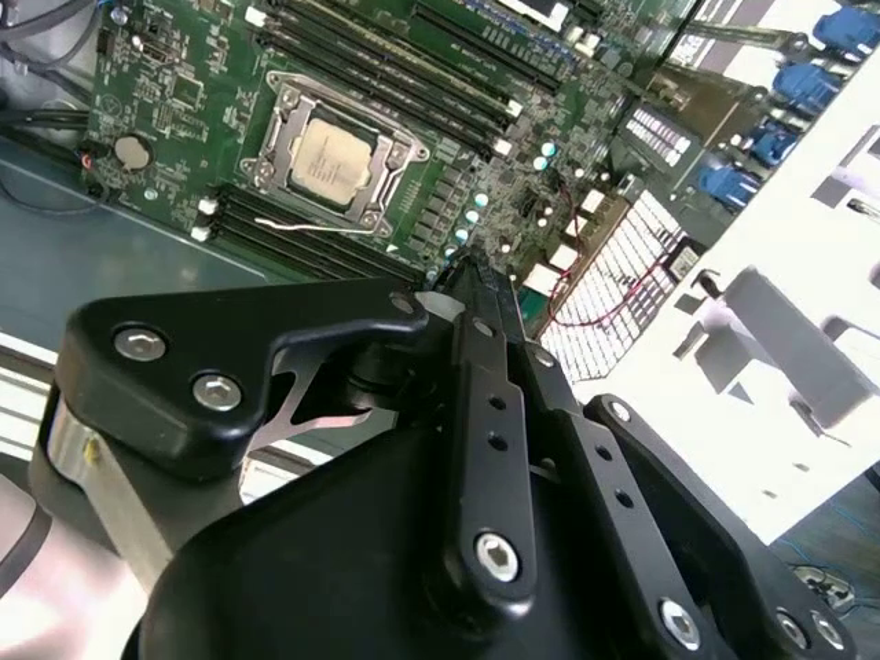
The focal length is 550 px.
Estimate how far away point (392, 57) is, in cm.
30.1
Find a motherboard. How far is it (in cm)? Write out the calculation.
Location: (325, 138)
Endpoints: (88, 141), (608, 141)
Size in the image = 608 − 88 = 520 px
True size ≈ 31.8 cm
Distance = focal length × true size ÷ size in the image = 550 × 31.8 ÷ 520 = 33.6 cm
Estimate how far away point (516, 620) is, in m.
0.061
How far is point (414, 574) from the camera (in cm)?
6.6
